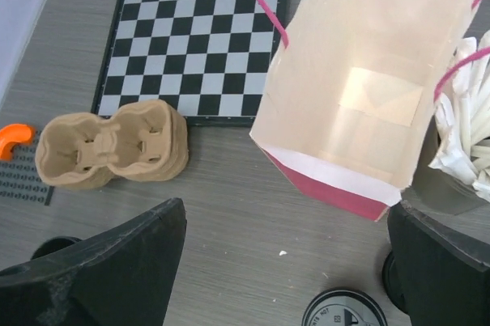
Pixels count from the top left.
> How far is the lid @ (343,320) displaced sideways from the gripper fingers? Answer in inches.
Right: 2.1 inches.
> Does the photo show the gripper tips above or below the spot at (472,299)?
Above.
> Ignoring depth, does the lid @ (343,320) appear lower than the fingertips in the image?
Yes.
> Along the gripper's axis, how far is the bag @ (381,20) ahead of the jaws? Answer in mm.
Around 302 millimeters.
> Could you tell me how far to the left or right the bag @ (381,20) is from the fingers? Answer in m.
Right: 0.106 meters.
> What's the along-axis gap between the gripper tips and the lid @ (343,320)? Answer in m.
Around 0.025 meters.
